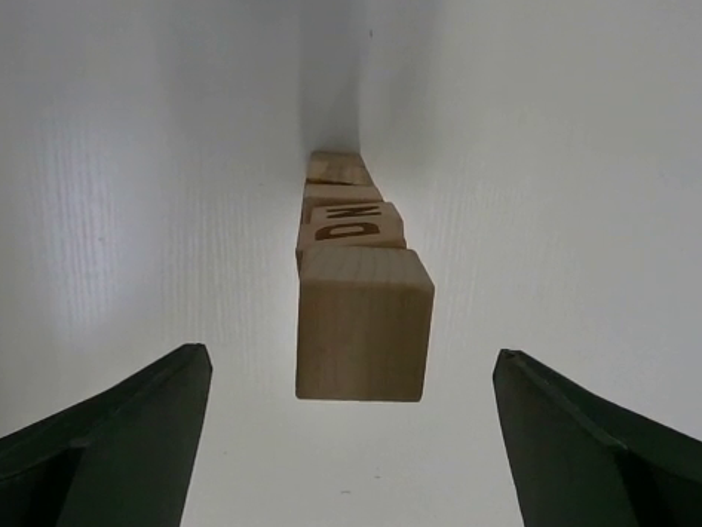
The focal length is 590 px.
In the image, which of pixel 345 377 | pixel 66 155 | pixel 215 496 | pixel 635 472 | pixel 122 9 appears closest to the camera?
pixel 635 472

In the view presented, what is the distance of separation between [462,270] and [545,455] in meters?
0.273

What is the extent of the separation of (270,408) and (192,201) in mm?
152

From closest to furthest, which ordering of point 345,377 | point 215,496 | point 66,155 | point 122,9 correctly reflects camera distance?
point 345,377, point 122,9, point 66,155, point 215,496

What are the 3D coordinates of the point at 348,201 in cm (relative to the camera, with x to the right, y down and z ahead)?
(-0.1, -2.3, 21.3)

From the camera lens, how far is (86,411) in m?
0.098

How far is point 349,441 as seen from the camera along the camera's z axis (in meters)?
0.414

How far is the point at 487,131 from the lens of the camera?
35.4 cm

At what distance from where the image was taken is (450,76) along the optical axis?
1.128 ft

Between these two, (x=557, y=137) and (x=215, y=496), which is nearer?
(x=557, y=137)

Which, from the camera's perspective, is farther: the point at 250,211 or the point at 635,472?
the point at 250,211

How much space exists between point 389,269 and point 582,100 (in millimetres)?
267

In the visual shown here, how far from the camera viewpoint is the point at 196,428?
139 millimetres

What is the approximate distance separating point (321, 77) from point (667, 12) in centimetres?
20.5

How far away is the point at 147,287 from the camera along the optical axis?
37.3 cm

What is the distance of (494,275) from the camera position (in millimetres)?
382

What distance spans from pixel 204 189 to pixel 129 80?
0.239 feet

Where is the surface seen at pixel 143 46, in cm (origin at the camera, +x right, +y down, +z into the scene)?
(-11.7, -12.2, 33.1)

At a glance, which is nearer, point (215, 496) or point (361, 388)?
point (361, 388)

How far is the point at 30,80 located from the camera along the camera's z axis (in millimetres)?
334

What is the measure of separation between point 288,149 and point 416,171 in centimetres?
7.8

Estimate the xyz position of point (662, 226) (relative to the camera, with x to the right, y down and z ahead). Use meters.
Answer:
(0.203, -0.024, 0.376)

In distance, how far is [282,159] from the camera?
35.4 centimetres
